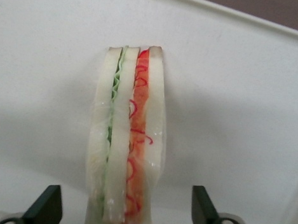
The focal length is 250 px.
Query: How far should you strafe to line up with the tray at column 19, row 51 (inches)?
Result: left by 3.9
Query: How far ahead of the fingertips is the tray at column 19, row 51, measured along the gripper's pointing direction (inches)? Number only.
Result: 2.6
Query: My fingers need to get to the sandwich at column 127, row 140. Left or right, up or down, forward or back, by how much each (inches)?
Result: left by 0.0 / up by 1.4 / back by 0.1
